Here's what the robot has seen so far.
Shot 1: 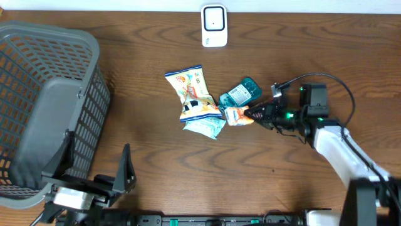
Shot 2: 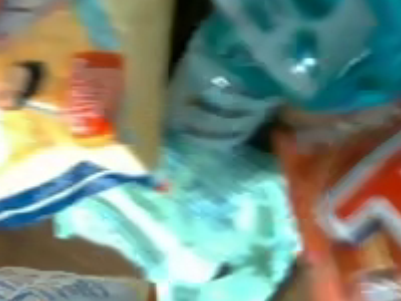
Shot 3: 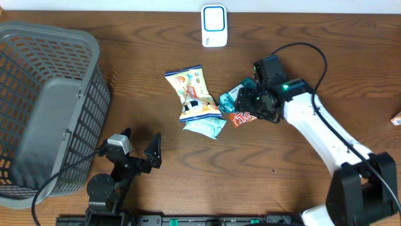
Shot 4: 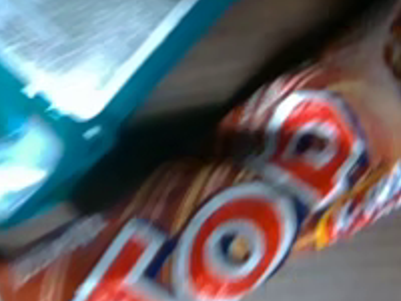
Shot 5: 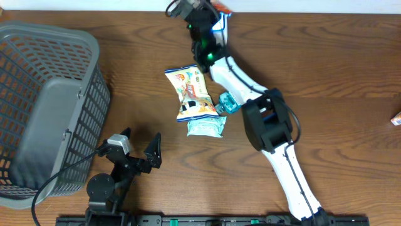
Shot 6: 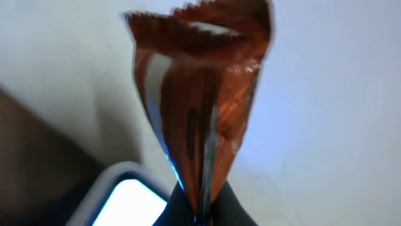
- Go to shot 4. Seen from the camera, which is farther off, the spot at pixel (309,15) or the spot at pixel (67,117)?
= spot at pixel (309,15)
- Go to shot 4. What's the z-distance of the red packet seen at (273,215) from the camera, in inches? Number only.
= 6.0
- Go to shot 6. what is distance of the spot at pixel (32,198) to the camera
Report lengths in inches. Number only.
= 6.8
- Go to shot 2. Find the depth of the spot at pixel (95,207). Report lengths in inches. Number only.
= 9.7
